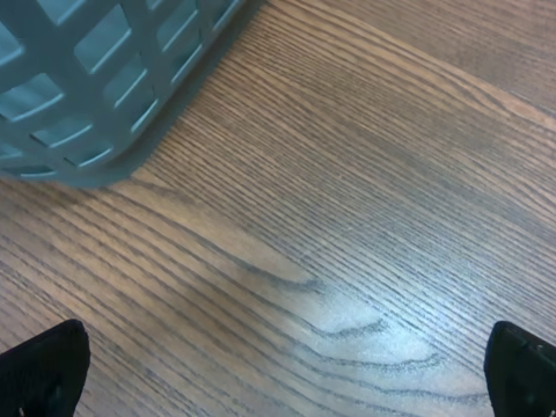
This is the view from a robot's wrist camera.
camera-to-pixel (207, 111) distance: 22.6 cm.
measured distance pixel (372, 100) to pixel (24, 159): 18.2 cm.
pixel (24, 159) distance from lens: 14.2 cm.
